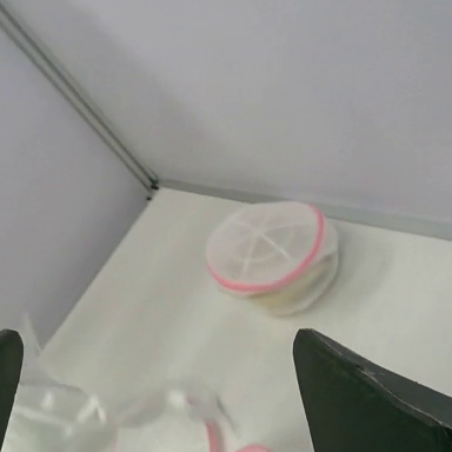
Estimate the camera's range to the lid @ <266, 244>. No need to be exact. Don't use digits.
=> Fifty-eight centimetres.
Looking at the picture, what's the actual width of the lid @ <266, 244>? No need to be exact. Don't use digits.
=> Fifteen centimetres.
